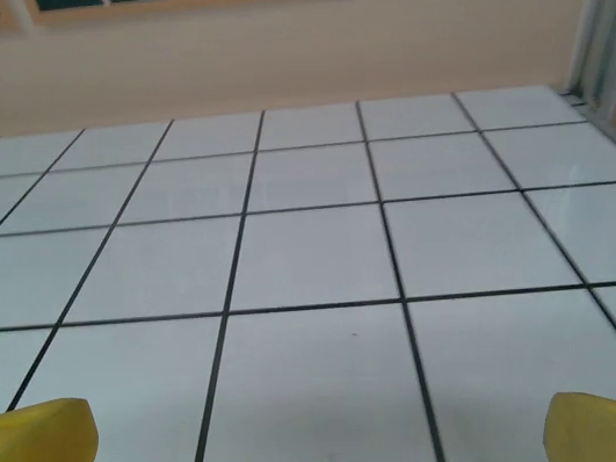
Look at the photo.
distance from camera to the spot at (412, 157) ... 382 millimetres
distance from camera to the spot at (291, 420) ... 199 millimetres
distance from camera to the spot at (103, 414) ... 211 millimetres
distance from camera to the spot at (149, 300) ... 273 millimetres
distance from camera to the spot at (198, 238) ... 319 millimetres
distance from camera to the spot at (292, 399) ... 208 millimetres
